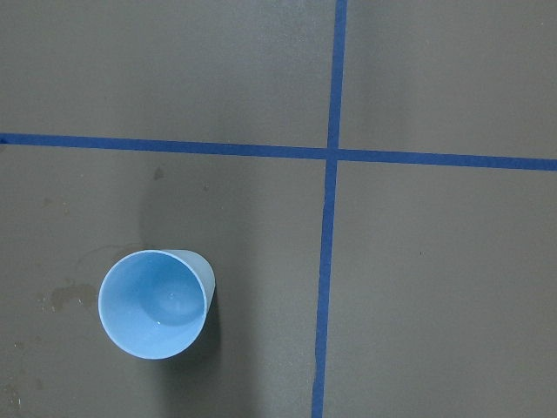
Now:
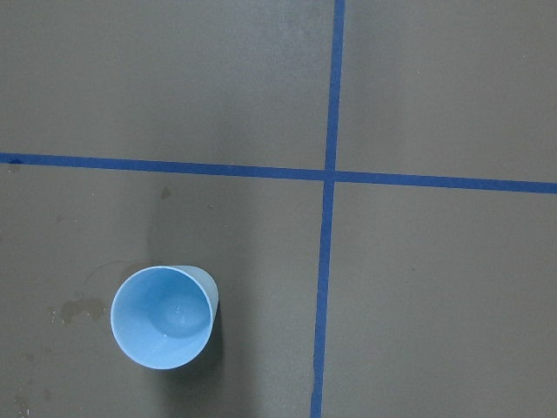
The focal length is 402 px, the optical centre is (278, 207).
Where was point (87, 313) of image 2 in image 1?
[78, 299]
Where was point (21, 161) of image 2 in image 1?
[6, 141]
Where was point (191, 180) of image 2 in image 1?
[185, 160]
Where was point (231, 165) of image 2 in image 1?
[227, 143]
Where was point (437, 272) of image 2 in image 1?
[446, 256]
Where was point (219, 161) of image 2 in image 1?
[215, 139]
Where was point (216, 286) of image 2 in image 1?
[212, 271]
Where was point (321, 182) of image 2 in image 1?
[323, 161]
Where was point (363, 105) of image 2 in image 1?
[368, 78]
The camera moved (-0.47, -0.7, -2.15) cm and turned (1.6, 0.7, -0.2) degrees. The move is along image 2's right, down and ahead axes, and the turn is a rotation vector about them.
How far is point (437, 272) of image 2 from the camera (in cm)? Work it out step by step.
Same point in image 1: (446, 256)
Lens distortion: small
Corrected for the turn = (446, 256) rotated by (-1.6, -0.7, 0.2) degrees = (441, 268)
Parallax in x = 441 - 437 = 4 px, too small to triangulate
Depth by eye ≈ 37.7 cm
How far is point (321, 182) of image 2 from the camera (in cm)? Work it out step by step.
Same point in image 1: (323, 161)
Lens distortion: small
Corrected for the turn = (323, 161) rotated by (-1.6, -0.7, 0.2) degrees = (318, 173)
Parallax in y = 173 - 182 = -9 px, too small to triangulate
Depth by eye ≈ 38.0 cm
